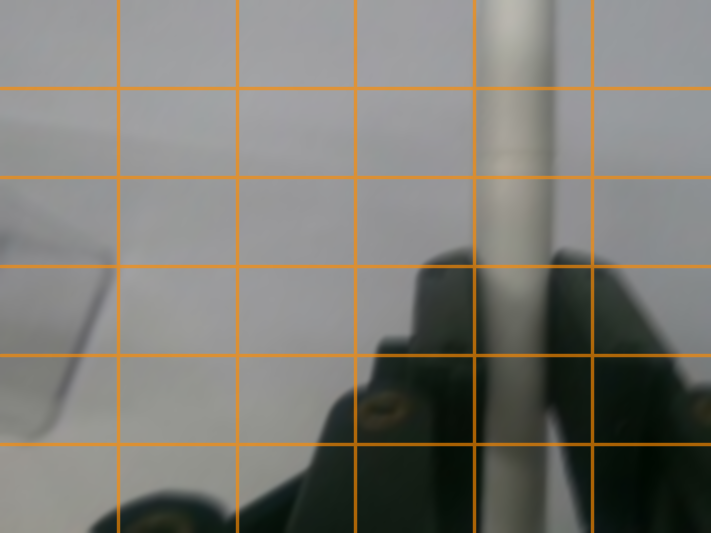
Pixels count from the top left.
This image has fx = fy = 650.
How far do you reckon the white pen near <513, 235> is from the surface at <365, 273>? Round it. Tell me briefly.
It's about 5 inches.

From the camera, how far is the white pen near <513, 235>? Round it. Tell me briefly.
Roughly 3 inches.

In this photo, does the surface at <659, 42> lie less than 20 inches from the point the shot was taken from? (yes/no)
Yes

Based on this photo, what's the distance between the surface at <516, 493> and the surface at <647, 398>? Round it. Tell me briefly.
Just about 1 inch.

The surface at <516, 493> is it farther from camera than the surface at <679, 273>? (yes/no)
No

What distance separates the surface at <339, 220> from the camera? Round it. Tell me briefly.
8 inches.

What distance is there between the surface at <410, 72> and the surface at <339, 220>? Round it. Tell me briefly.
approx 2 inches

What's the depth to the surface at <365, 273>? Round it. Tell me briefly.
The camera is 8 inches from the surface at <365, 273>.

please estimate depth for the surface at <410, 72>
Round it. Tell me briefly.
About 8 inches.

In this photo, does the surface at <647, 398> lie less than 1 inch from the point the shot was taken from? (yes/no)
No

